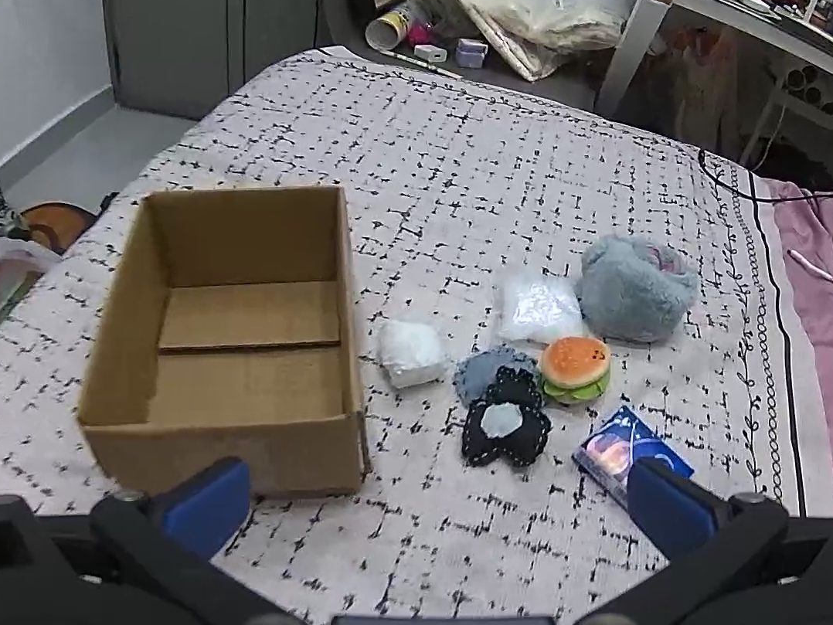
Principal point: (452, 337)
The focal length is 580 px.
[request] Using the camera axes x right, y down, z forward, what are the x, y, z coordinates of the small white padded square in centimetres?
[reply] (-2.0, 1.8, 39.1)
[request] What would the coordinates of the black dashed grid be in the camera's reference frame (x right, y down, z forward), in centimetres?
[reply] (9.2, -15.5, 60.7)
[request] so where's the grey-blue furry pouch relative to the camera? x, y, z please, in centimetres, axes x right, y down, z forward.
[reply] (14.4, -2.6, 40.9)
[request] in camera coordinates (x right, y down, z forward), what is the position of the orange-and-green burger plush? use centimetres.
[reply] (8.9, 2.9, 37.8)
